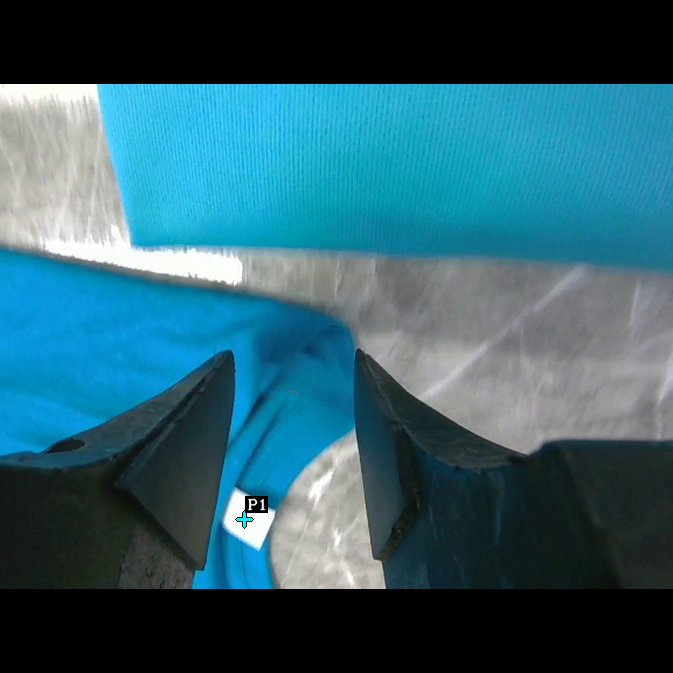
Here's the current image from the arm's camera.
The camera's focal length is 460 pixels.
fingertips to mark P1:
0.107 m.
